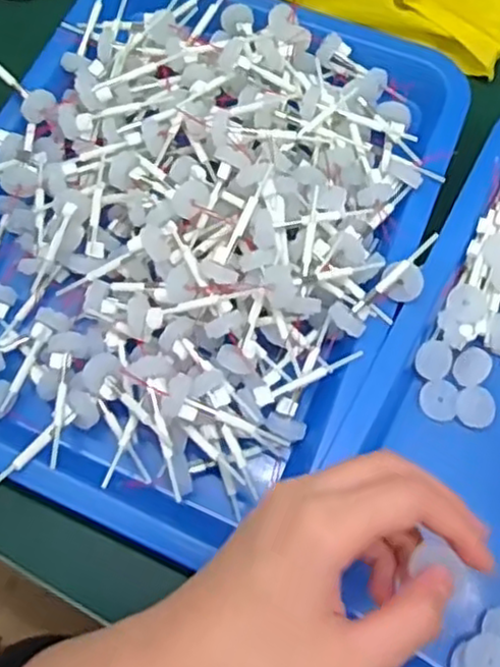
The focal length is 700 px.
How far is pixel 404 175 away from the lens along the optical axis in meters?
0.397

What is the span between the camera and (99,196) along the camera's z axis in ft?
1.278

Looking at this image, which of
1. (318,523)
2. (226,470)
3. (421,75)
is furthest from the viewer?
(421,75)

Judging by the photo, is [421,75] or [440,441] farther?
[421,75]

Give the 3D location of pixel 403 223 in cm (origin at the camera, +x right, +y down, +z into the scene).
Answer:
(8.7, -6.3, 39.7)

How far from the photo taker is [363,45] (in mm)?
432

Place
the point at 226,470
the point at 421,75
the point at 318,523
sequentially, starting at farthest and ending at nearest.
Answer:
the point at 421,75
the point at 226,470
the point at 318,523

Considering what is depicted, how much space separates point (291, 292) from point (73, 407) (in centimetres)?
12.8

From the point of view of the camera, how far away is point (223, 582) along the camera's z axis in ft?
0.887

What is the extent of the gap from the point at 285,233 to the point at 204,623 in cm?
19.4

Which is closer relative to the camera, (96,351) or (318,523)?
(318,523)

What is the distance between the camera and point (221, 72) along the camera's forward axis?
0.393m

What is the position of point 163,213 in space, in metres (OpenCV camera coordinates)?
(-0.047, -0.066, 0.379)

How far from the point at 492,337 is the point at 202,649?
0.742 ft

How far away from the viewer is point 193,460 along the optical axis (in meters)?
0.376

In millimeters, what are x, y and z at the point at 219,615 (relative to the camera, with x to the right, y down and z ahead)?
(-11, 96, 264)

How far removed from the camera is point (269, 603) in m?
0.260

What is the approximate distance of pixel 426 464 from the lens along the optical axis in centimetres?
38.5

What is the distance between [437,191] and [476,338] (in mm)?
85

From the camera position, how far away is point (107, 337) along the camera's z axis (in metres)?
0.384

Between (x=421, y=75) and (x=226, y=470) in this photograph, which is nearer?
(x=226, y=470)

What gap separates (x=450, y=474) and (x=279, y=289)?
13.2 cm

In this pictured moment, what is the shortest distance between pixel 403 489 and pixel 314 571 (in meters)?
0.045
